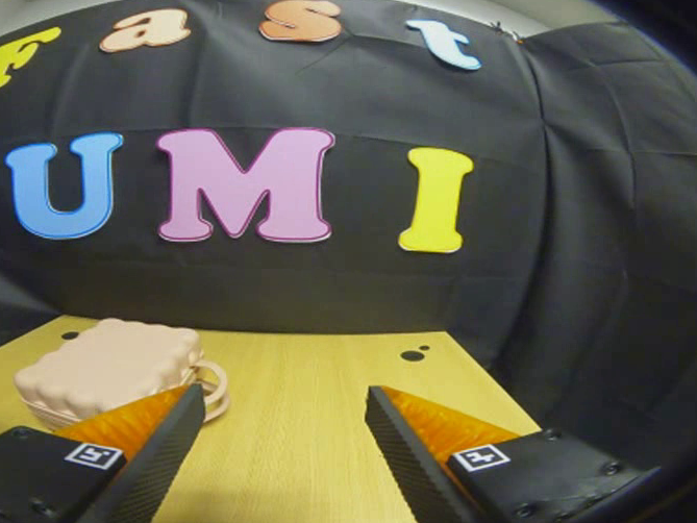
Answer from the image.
Question: For this image, determine the depth of the point at (497, 337). No need to be exact.
Answer: around 915 mm

Question: From where this photo was taken, how far away is the point at (121, 160)? No need to be exact.
Answer: around 565 mm

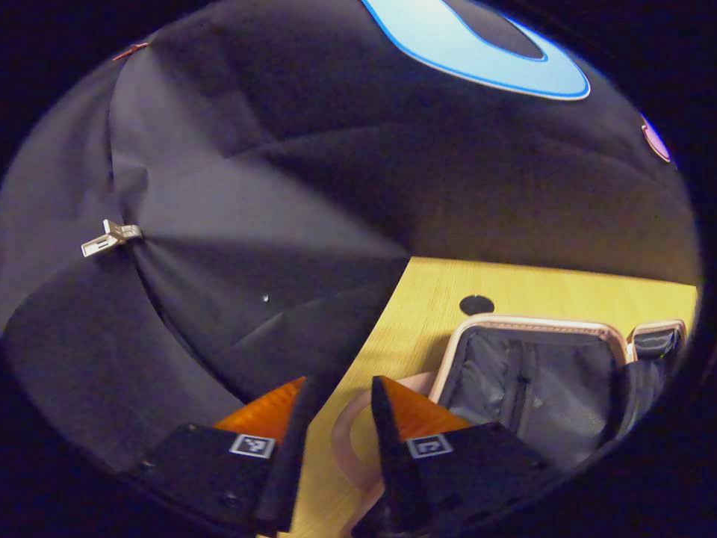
Question: For this image, determine the depth of the point at (406, 175). No need to be exact.
Answer: around 294 mm

Question: From where this photo was taken, how far away is the point at (177, 202)? No need to be exact.
Answer: around 272 mm

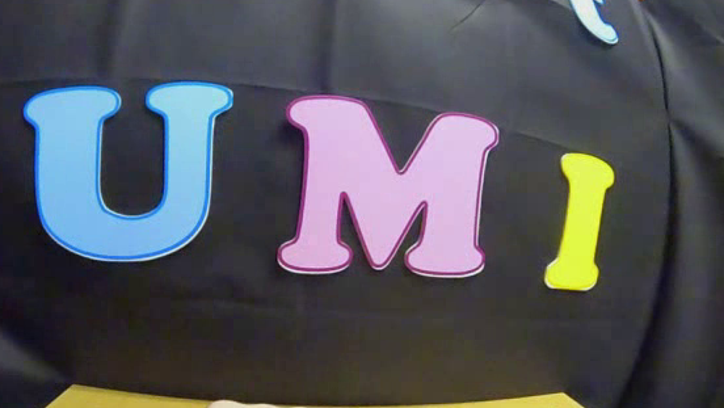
Question: For this image, determine the depth of the point at (83, 175). No need to be exact.
Answer: around 518 mm

Question: From where this photo was taken, how far away is the point at (563, 381)? No need to be exact.
Answer: around 793 mm

